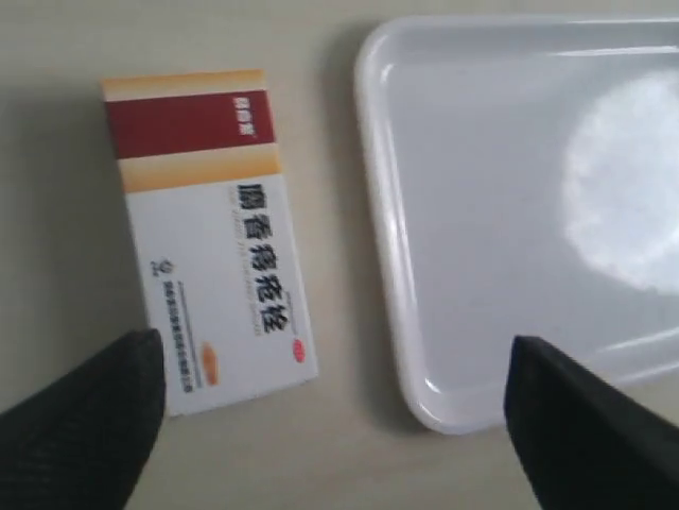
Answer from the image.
distance left right from fingers to the tray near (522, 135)? Roughly is fine. Answer: right 94 millimetres
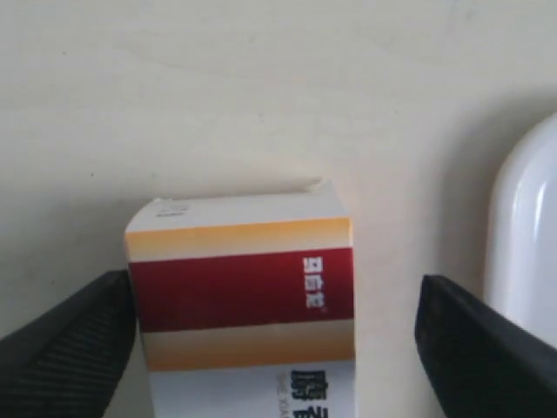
distance left right from fingers to the box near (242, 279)? Roughly is fine. Answer: left 10 millimetres
